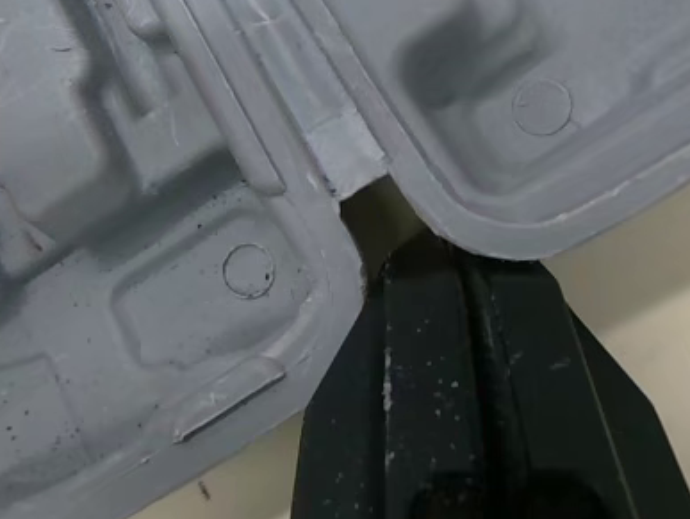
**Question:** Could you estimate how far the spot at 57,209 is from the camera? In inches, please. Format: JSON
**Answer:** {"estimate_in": 4.0}

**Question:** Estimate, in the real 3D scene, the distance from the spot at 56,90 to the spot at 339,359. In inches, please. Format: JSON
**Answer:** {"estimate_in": 2.3}

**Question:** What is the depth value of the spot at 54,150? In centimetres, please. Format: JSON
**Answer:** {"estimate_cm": 10.0}

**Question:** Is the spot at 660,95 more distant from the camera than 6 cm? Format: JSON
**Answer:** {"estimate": true}

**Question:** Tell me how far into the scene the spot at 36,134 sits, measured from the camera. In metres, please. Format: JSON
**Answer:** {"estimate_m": 0.100}

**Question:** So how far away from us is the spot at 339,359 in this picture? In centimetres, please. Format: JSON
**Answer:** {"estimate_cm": 7.4}

